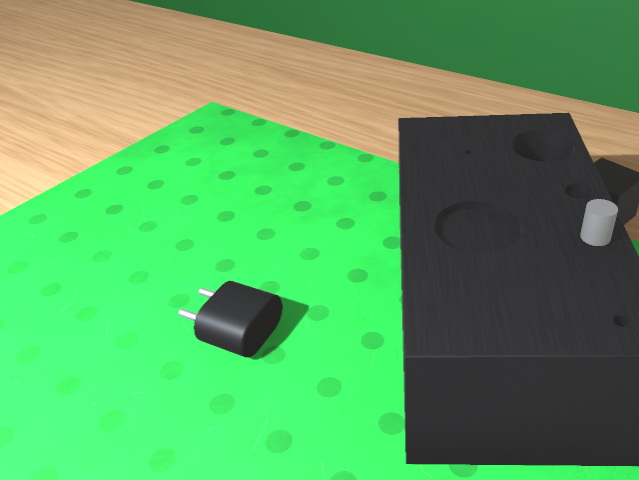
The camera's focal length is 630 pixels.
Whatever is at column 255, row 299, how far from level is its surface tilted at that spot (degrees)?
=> 2
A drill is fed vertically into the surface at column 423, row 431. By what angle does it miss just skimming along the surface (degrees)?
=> 0
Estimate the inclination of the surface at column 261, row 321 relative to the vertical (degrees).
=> 0
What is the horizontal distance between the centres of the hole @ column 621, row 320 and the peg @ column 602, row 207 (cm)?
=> 5
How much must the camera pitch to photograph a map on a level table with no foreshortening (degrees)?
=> 52
